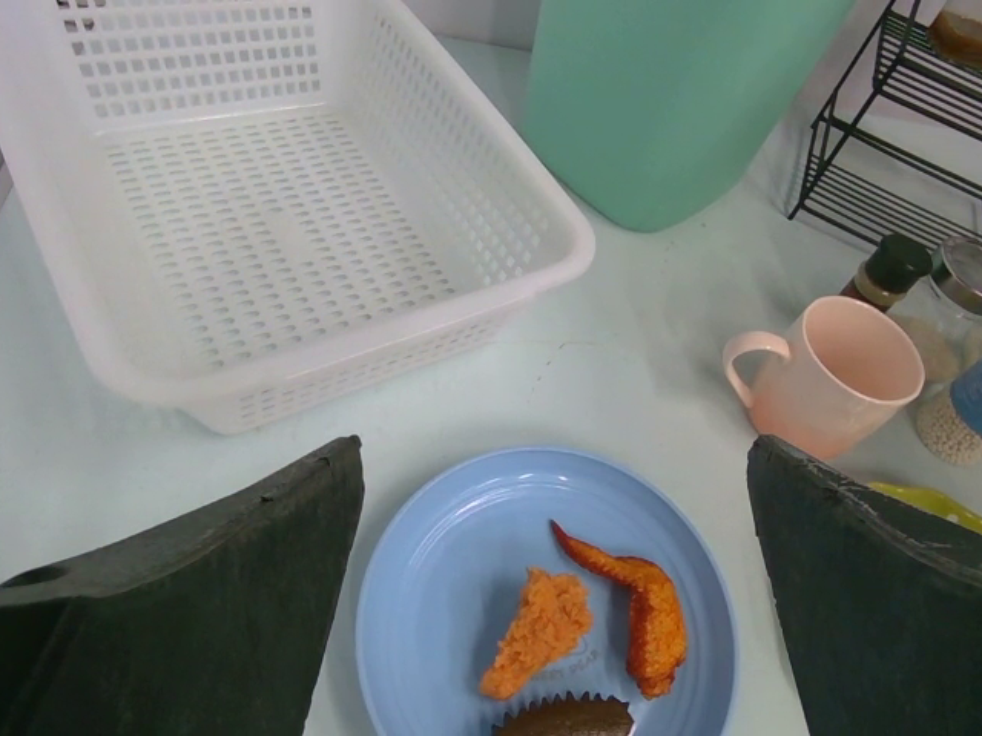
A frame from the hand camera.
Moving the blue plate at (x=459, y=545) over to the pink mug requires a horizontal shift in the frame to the right.
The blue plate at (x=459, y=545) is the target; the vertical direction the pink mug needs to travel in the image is down.
